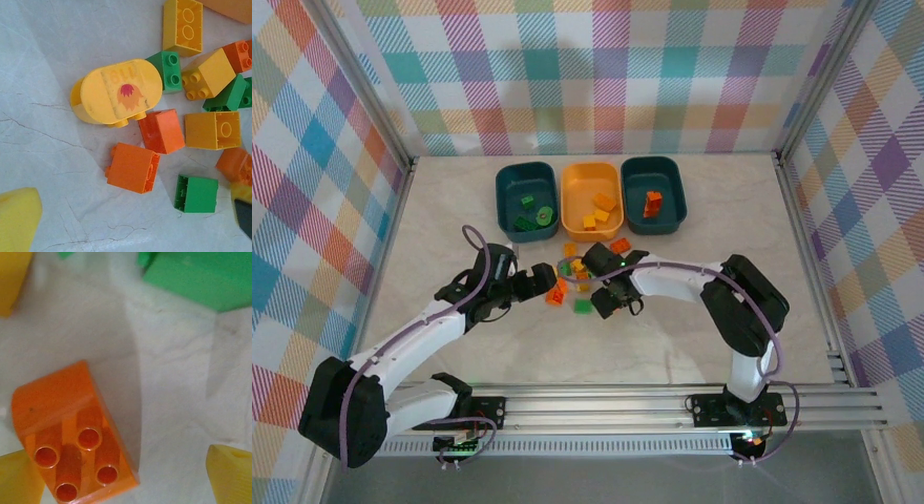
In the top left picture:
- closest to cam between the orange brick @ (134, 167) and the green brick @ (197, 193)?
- the orange brick
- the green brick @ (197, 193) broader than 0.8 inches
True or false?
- true
